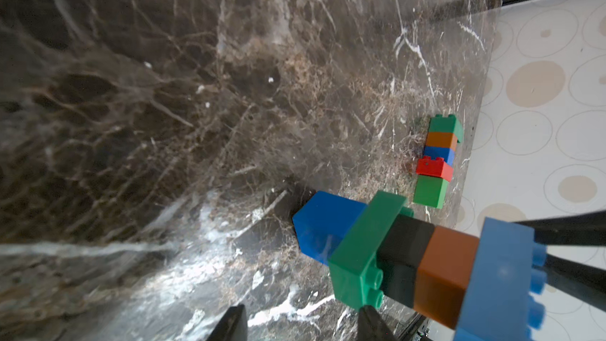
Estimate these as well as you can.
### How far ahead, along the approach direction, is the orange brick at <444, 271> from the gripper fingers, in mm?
around 17 millimetres

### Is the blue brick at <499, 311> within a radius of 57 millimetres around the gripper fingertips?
no

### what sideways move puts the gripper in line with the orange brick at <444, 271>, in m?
0.065 metres to the right

